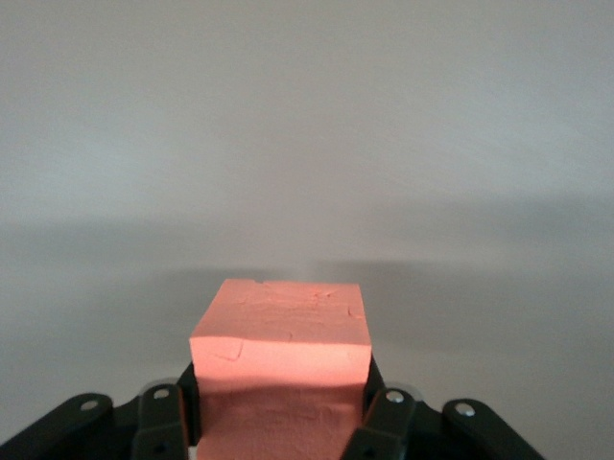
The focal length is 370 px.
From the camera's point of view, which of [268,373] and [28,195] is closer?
[268,373]

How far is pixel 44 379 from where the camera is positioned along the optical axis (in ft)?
0.963

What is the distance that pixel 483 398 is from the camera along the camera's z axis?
11.27 inches

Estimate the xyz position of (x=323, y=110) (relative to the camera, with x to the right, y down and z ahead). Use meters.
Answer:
(0.010, -0.088, 0.264)

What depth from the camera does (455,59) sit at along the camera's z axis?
0.846ft

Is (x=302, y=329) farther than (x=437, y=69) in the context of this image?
No

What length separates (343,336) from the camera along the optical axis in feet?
0.431

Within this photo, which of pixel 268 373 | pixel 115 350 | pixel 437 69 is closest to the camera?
pixel 268 373

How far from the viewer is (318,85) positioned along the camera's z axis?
262 mm

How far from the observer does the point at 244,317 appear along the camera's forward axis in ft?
0.467

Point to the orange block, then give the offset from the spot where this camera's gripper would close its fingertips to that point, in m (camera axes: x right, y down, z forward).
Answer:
[281,358], offset (0.001, -0.019, -0.036)

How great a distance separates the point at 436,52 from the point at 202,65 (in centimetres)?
16.4

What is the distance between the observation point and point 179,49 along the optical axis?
0.261 m

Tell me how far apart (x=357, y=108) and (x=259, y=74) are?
0.241 feet

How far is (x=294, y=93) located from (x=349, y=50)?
4.9 centimetres

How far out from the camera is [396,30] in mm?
256

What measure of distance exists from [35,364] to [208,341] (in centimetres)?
25.5

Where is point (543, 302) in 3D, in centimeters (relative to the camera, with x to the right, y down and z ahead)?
(17.5, 5.1, 27.7)
